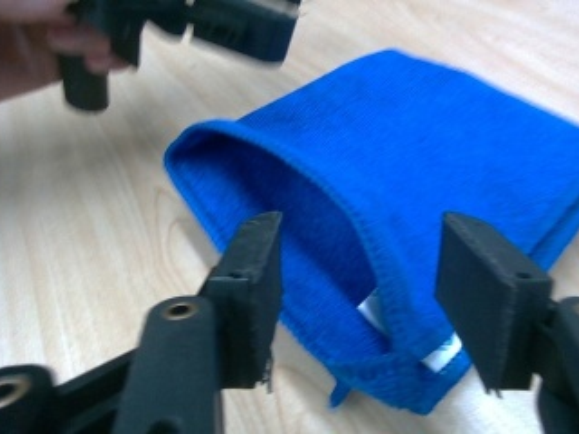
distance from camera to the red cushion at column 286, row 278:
Not in frame
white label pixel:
column 370, row 313
